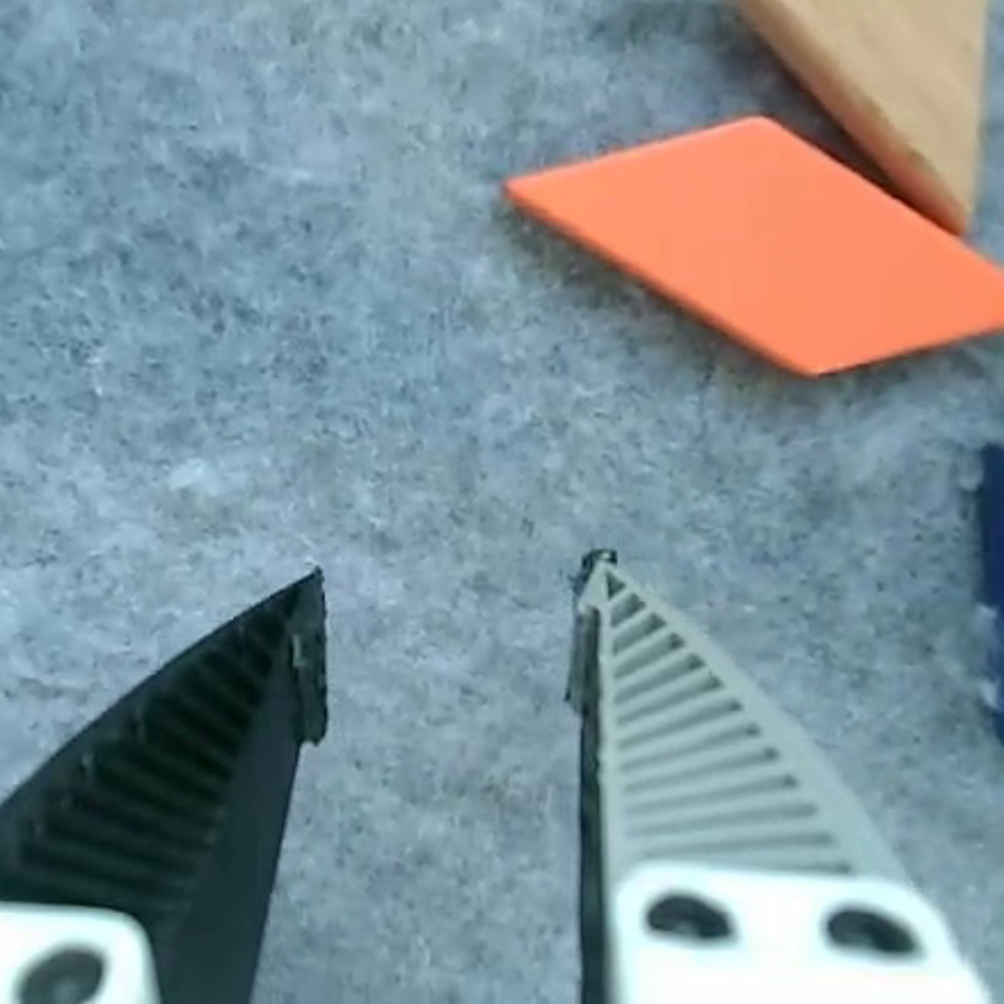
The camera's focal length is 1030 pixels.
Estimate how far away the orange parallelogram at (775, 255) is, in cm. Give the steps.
Physical span ≈ 2.5 cm
Opposite edges: (727, 334), (834, 160)
Span in pixels = √((834 - 727)² + (334 - 160)²) = 204 px
Distance = focal length × physical span / span in pixels = 1030 × 2.5 / 204 = 12.6 cm
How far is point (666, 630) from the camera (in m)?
0.112
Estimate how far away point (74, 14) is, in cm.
14.1
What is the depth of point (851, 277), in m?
0.136
